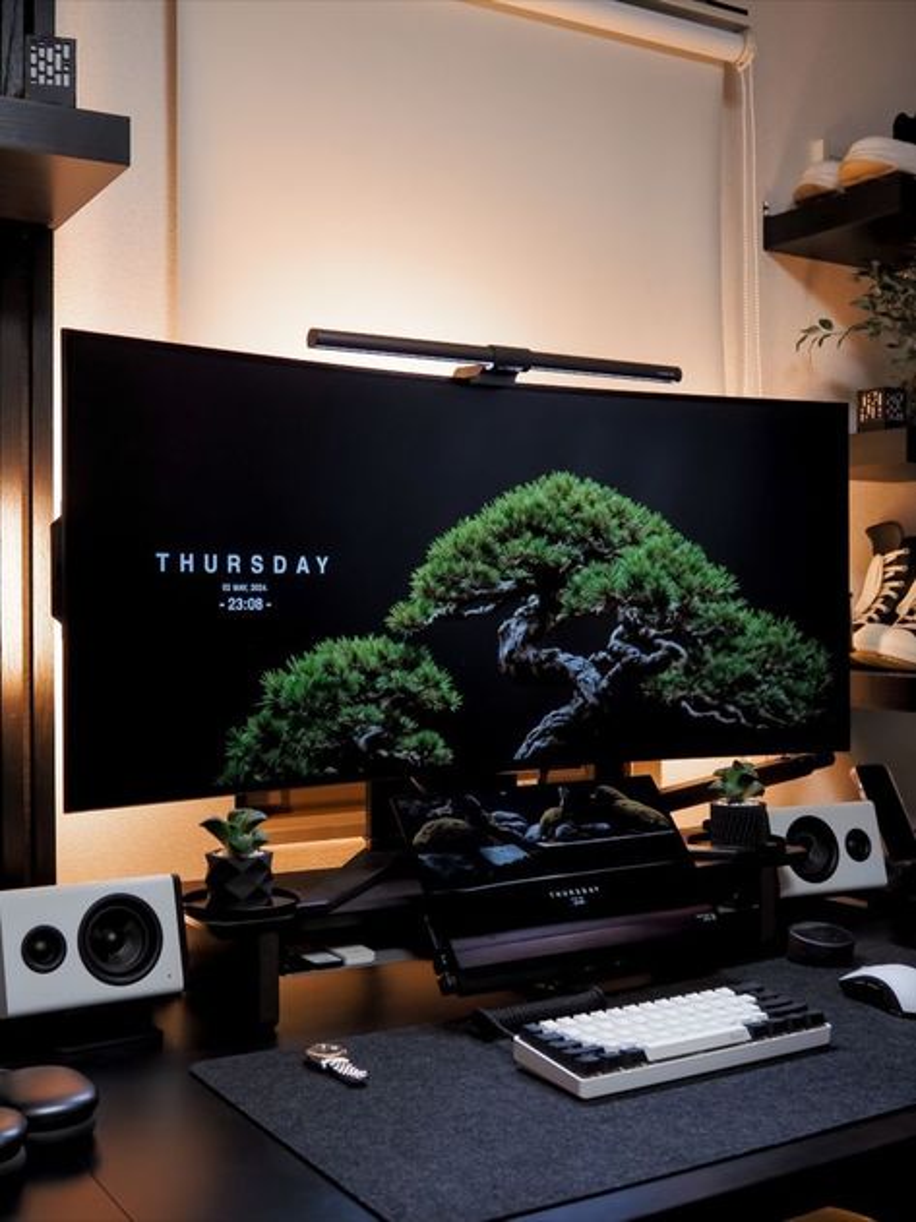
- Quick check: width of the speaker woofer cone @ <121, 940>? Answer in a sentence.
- The speaker woofer cone @ <121, 940> is approximately 0.08 m in width.
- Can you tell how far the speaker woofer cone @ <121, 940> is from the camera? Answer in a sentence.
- As far as I can tell, the speaker woofer cone @ <121, 940> is 2.03 m from the camera.
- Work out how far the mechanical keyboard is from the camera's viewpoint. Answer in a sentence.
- The mechanical keyboard lies at roughly 1.93 m from the camera.
